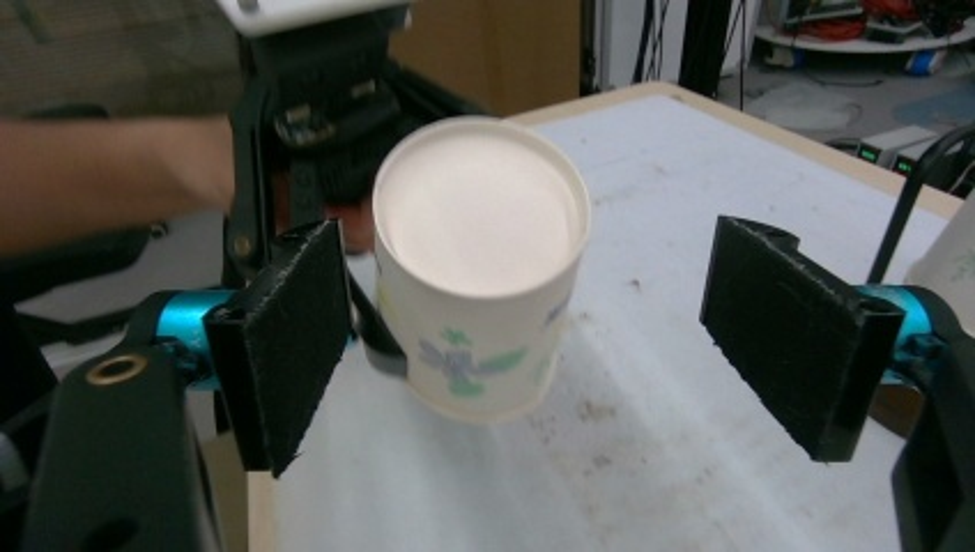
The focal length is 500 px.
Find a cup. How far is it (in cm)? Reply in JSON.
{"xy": [479, 194], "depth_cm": 14.0}
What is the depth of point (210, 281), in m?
1.33
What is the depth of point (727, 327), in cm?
10.3
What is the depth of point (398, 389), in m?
0.30
